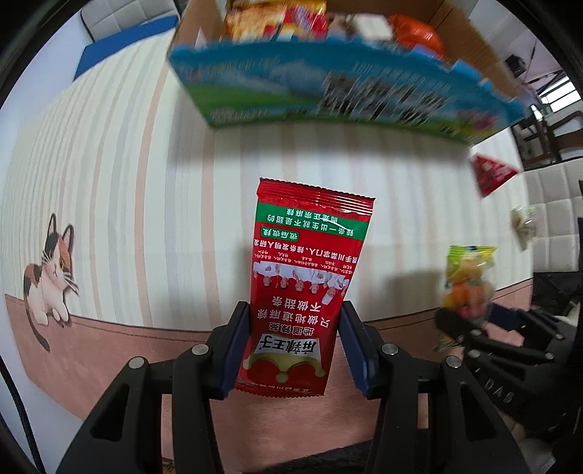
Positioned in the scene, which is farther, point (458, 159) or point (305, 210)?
point (458, 159)

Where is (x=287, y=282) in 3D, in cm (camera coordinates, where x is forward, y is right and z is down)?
(10.3, -0.3, 1.7)

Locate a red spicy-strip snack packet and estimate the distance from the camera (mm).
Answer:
[302,277], 103 mm

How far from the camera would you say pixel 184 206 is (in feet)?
0.605

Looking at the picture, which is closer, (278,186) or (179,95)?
(278,186)

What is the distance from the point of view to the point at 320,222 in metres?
0.098

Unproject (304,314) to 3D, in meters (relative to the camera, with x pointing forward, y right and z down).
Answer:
(0.105, 0.005, 0.033)

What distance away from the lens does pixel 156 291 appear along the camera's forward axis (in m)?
0.183

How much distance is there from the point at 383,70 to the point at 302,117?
0.297 ft

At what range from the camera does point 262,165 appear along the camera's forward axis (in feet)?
0.617

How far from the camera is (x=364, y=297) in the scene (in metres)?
0.192

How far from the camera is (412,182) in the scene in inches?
7.68

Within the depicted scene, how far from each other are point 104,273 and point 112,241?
3.8cm

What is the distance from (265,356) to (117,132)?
0.950 ft

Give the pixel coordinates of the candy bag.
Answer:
[468,281]

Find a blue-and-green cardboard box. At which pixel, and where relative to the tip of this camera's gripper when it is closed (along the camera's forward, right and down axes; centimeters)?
(328,91), offset (0.9, 2.7, -15.3)

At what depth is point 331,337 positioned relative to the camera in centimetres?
10.8

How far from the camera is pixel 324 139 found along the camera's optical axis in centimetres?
19.1

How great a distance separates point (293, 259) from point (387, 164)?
6.14 inches
